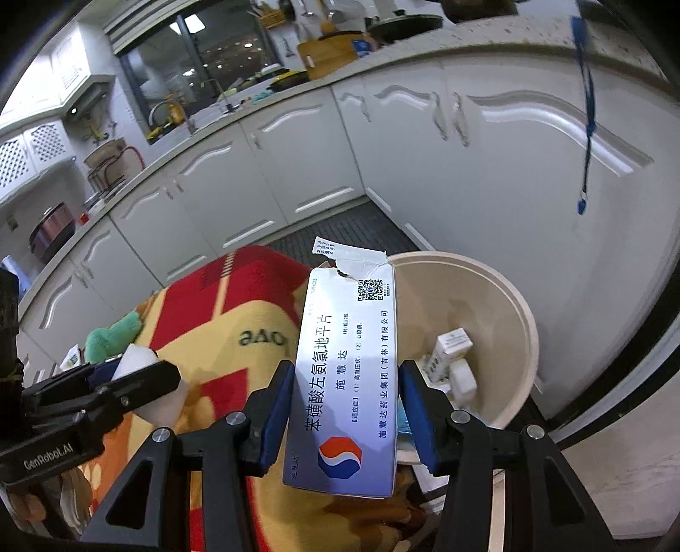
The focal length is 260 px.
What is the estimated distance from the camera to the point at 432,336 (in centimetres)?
44.3

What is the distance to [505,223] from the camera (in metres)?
0.396

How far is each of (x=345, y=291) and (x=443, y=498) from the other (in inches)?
23.88

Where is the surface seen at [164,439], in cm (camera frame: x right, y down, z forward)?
(-5.6, 4.4, 6.0)

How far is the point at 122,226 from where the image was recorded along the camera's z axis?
3.488 feet

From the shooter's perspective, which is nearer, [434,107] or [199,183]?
[434,107]

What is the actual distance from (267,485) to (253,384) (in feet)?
0.280

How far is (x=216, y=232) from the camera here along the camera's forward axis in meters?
1.309

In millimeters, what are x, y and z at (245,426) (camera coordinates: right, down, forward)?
(-31, 40, 73)

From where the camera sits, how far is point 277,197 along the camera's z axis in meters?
1.284

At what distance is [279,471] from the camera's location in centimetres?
15.2

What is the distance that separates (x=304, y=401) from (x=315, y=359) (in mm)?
20

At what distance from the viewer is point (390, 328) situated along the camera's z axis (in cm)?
11.6

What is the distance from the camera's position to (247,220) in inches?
51.93

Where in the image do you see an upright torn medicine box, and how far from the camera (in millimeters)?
(349, 374), 109 millimeters

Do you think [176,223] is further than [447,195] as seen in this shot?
Yes

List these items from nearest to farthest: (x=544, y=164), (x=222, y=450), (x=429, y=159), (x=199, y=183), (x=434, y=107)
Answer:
(x=222, y=450) → (x=544, y=164) → (x=434, y=107) → (x=429, y=159) → (x=199, y=183)

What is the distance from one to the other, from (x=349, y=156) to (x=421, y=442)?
54.99 inches
